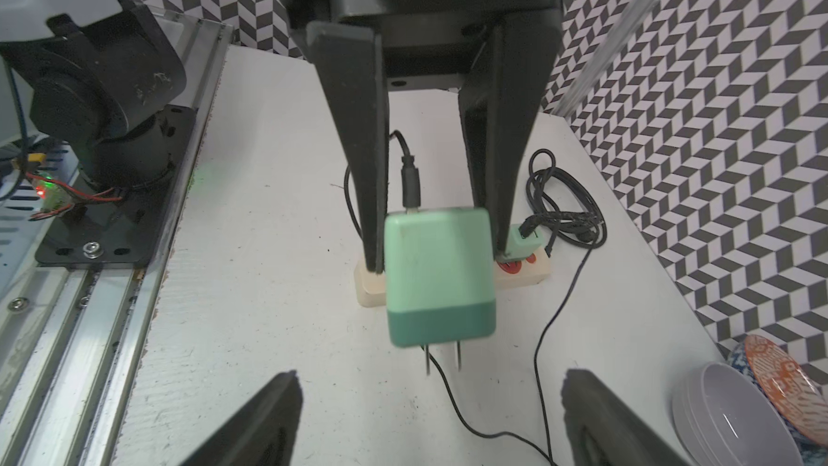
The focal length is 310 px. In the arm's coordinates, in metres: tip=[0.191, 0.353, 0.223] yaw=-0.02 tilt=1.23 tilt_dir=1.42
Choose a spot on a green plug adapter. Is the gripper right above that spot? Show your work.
Green plug adapter: pixel (439, 304)
Where the gripper would land: (320, 456)
Error right in the image ≈ 0.005 m
Error up in the image ≈ 0.020 m
Image right, in the arm's axes = (cos(yaw), sin(yaw)) = (cos(-0.02), sin(-0.02)) = (1.000, -0.020)
Image up, in the arm's axes = (-sin(yaw), cos(yaw)) = (0.020, 1.000)
Move = error right × image right + error up × image up = 0.005 × (1.000, -0.020) + 0.020 × (0.020, 1.000) = (0.005, 0.020) m
Goal = tip + move = (0.191, 0.353) + (0.005, 0.020) = (0.196, 0.373) m
Length of the move = √(0.005² + 0.020²) = 0.021 m
Lined up (within 0.02 m)? 0.021 ≥ 0.02, so no
